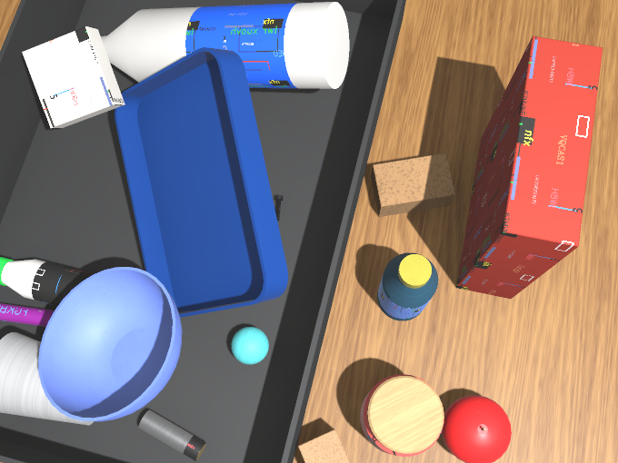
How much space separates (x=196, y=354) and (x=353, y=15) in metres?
0.45

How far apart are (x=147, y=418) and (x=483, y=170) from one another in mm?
437

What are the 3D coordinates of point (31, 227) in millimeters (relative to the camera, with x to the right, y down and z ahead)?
(-321, -5, 813)

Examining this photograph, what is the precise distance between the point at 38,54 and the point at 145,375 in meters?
0.35

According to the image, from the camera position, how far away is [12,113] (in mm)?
787

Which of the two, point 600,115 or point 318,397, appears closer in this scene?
point 318,397

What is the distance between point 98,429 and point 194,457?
0.366 ft

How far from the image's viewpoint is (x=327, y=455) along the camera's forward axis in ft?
2.25

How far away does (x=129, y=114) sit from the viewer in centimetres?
78.2

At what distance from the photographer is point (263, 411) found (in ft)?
2.45

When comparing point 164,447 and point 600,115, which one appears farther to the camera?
point 600,115

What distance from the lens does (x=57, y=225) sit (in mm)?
813

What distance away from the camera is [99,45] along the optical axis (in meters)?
0.74

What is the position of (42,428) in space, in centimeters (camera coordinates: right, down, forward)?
(-28.5, 21.1, 74.8)

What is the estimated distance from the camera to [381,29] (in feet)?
2.87

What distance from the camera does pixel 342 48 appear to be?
30.01 inches
